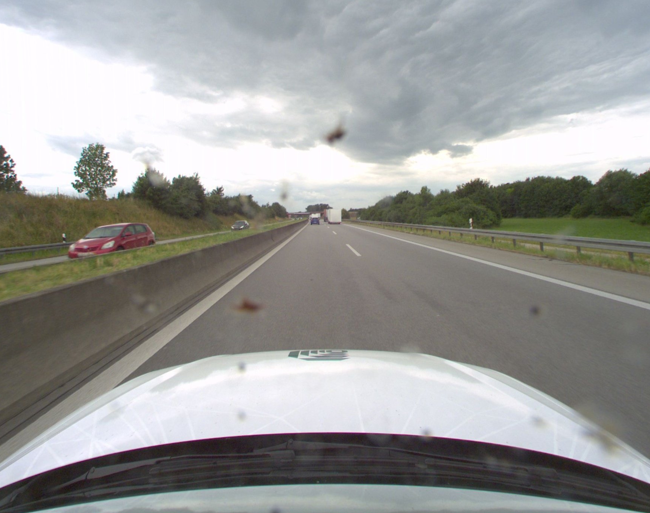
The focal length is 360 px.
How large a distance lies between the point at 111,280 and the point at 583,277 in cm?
958

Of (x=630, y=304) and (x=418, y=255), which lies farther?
(x=418, y=255)

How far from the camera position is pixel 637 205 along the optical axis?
2741 inches

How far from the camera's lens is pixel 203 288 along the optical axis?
7.57m

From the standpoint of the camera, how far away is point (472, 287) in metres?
7.74

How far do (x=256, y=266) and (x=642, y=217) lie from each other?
81754 mm

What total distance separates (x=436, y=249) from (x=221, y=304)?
457 inches

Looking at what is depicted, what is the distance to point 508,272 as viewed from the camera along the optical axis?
9529mm

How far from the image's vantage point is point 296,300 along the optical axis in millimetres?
6621

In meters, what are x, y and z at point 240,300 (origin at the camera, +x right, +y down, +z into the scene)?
(-1.56, 0.77, 6.66)

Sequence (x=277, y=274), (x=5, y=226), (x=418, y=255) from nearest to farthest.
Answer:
(x=277, y=274) → (x=418, y=255) → (x=5, y=226)

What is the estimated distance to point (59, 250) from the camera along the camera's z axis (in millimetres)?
25964

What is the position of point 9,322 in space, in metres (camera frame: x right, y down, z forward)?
(-2.70, 0.55, 3.09)

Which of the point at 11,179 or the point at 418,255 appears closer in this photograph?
the point at 418,255

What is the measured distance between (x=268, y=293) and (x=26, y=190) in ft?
118

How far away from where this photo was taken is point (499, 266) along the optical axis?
1066cm

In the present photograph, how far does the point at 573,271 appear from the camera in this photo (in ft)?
31.3

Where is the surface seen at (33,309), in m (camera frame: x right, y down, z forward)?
(-2.73, 0.48, 3.38)

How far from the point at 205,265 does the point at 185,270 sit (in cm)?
123

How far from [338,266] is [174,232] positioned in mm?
12793

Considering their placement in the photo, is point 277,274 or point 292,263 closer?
point 277,274

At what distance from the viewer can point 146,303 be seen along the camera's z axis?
17.5 feet

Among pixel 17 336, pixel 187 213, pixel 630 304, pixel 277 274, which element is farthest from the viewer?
pixel 187 213
